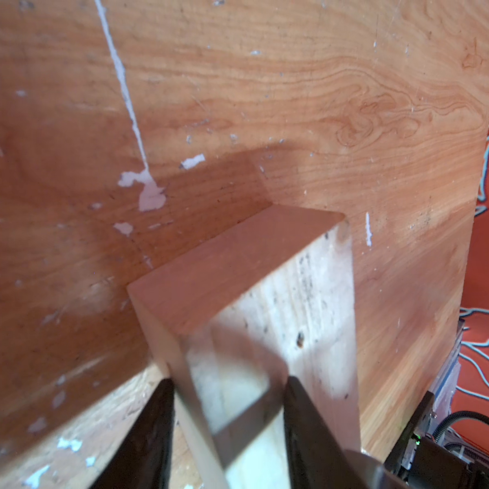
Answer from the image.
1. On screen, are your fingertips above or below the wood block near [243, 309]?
Below
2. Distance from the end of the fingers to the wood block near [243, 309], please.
Approximately 3.7 cm
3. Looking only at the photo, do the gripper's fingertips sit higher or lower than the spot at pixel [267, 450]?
Higher
